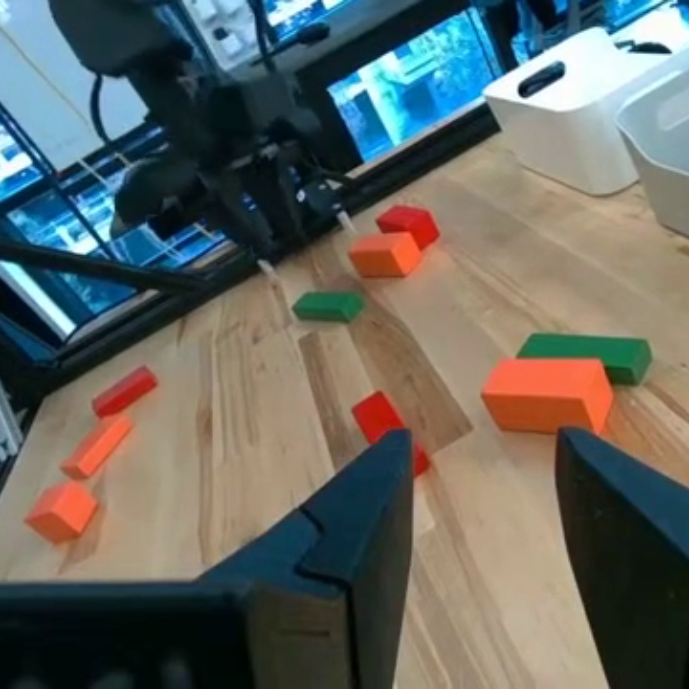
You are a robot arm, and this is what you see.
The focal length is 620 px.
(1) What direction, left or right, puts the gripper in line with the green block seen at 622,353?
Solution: From what I can see, right.
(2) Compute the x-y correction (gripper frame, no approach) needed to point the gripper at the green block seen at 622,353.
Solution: The gripper should go 9.5 cm to the right and 6.7 cm down.
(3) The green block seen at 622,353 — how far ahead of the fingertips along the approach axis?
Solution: 22.2 cm more.
